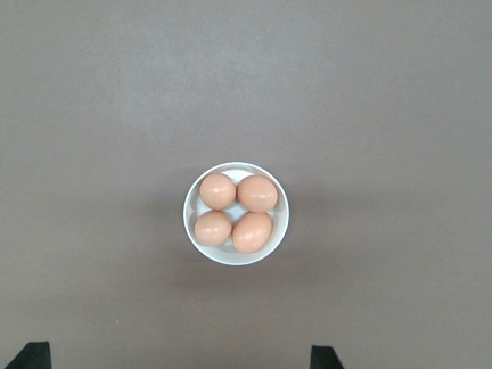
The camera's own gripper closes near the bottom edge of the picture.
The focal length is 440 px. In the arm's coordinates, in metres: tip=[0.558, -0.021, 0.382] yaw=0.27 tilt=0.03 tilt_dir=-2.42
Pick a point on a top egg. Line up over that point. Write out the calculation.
Top egg: pixel (216, 191)
Going straight down, the gripper lands at: (209, 208)
Gap right in the image ≈ 0.008 m
Gap up in the image ≈ 0.019 m
Image right, in the arm's axes = (cos(yaw), sin(yaw)) = (cos(0.27), sin(0.27)) = (0.964, 0.267)
Image up, in the arm's axes = (-sin(yaw), cos(yaw)) = (-0.267, 0.964)
Move = gap right * image right + gap up * image up = 0.008 * (0.964, 0.267) + 0.019 * (-0.267, 0.964) = (0.003, 0.020) m
New position = tip + move = (0.558, -0.021) + (0.003, 0.020) = (0.561, -0.001) m
Distance to move = sqrt(0.003^2 + 0.020^2) = 0.02022 m
Lined up before the move (within 0.02 m)? 0.02022 >= 0.02, so no
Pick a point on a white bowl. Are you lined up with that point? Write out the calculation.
White bowl: pixel (224, 254)
Going straight down, the gripper lands at: (209, 208)
Gap right in the image ≈ 0.017 m
Gap up in the image ≈ -0.055 m
Image right, in the arm's axes = (cos(yaw), sin(yaw)) = (cos(0.27), sin(0.27)) = (0.964, 0.267)
Image up, in the arm's axes = (-sin(yaw), cos(yaw)) = (-0.267, 0.964)
Move = gap right * image right + gap up * image up = 0.017 * (0.964, 0.267) + (-0.055) * (-0.267, 0.964) = (0.031, -0.048) m
New position = tip + move = (0.558, -0.021) + (0.031, -0.048) = (0.589, -0.069) m
Distance to move = sqrt(0.031^2 + (-0.048)^2) = 0.057 m
Lined up (within 0.02 m)? 0.057 >= 0.02, so no
